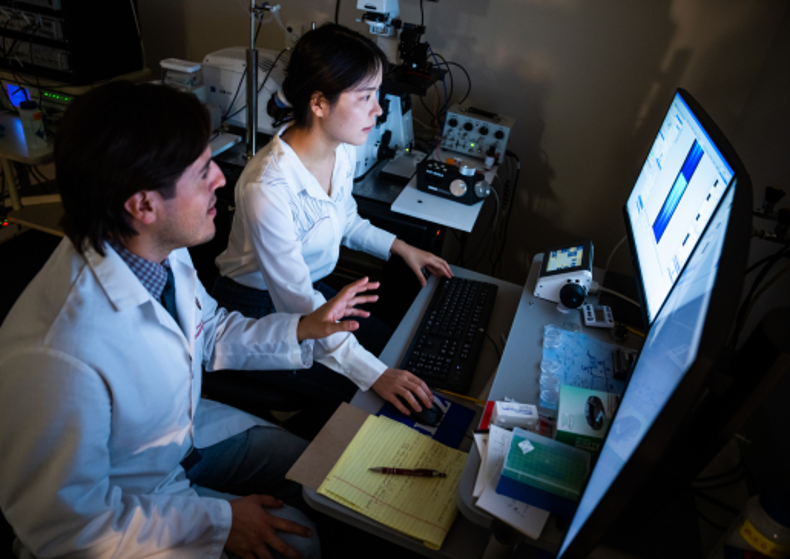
Distance between the black keyboard at pixel (451,334) and the point at (402,392) please
Use centimeters. Tell me briefly. Answer: Approximately 22 centimetres.
For this image, determine the depth of the black keyboard at pixel (451,334). Use centimeters. Answer in a sentence. Answer: It's roughly 143 centimetres from the lens.
Estimate depth: the notebook page at pixel (398,492). Use centimeters. Tell me briefly. Answer: About 110 centimetres.
